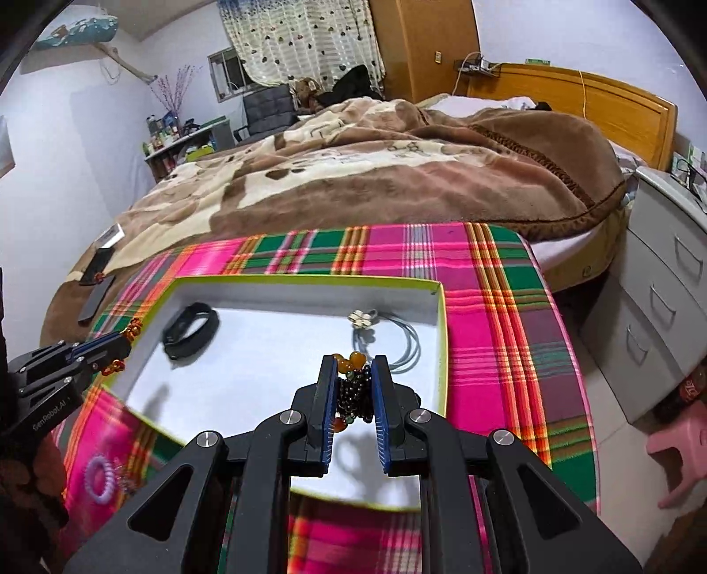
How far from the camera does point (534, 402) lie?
0.467 feet

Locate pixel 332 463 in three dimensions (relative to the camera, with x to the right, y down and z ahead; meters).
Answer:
(-0.011, 0.101, 0.142)

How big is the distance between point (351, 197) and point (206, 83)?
2540 mm

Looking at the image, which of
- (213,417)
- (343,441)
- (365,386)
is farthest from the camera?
(213,417)

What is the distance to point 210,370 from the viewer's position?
20.5 centimetres

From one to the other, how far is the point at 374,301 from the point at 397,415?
140mm

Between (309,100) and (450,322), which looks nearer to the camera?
(450,322)

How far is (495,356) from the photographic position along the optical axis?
0.575ft

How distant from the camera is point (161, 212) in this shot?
706 millimetres

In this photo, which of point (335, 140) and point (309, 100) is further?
point (309, 100)

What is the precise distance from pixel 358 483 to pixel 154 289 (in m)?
0.366

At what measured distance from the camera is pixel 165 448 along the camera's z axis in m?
0.154

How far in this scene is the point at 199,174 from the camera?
3.331 ft

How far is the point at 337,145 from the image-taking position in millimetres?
880

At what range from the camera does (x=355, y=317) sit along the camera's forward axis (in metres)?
0.199

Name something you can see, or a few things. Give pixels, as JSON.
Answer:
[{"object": "purple coil tie", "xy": [102, 479]}, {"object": "black band", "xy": [190, 328]}, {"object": "grey cord bracelet", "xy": [397, 343]}]

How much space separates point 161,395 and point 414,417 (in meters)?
0.227

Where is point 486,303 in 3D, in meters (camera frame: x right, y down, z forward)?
(0.114, 0.007, 0.211)
